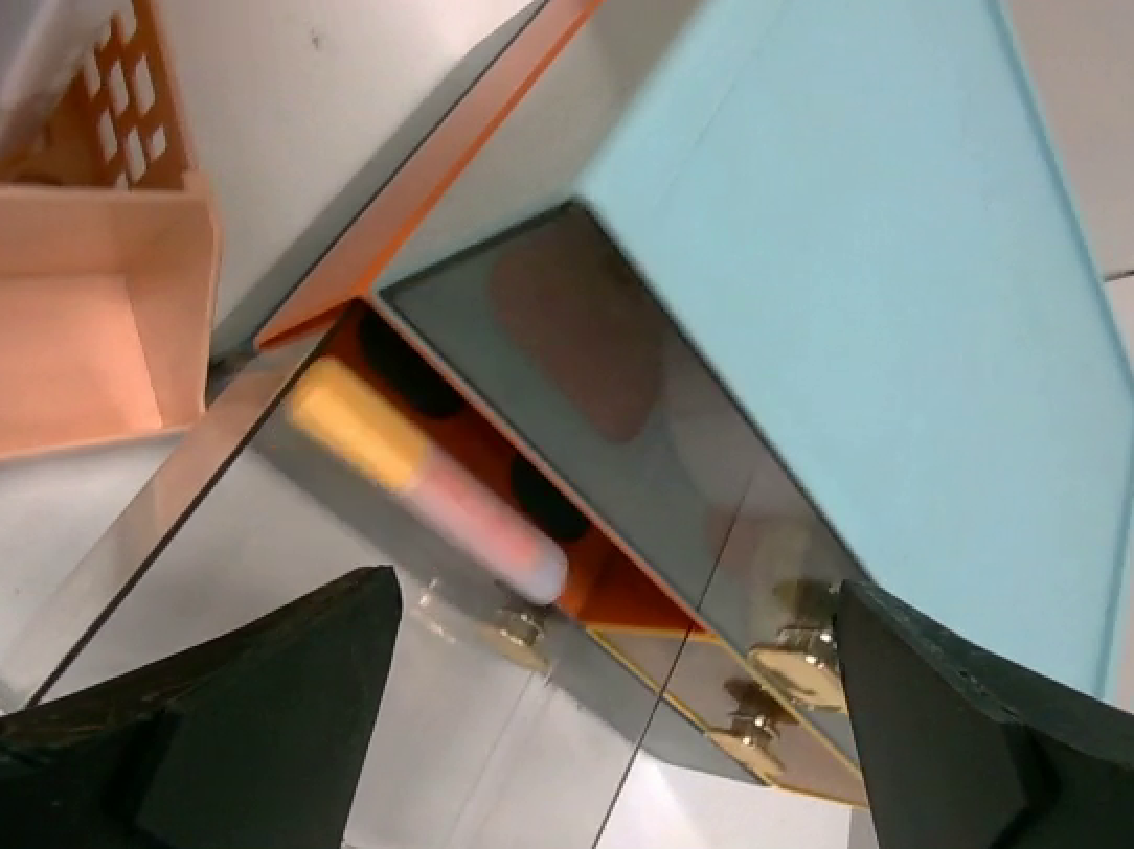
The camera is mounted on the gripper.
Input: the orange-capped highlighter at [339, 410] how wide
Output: Something like 21 millimeters.
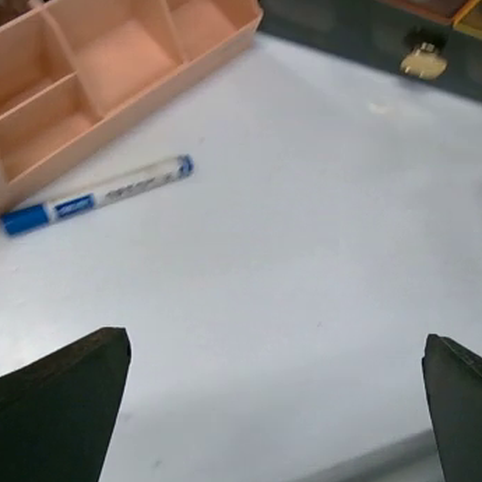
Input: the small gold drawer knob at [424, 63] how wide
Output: Something like 30 millimeters.
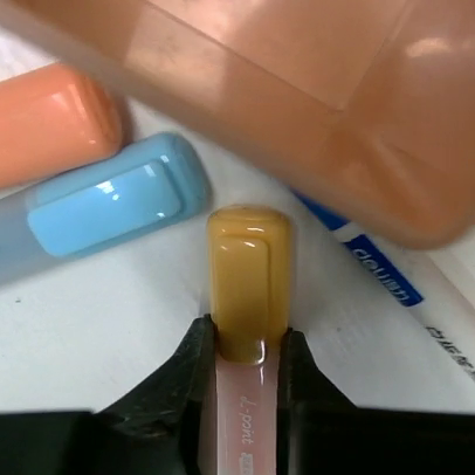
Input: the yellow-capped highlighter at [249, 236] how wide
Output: Something like 22 millimeters.
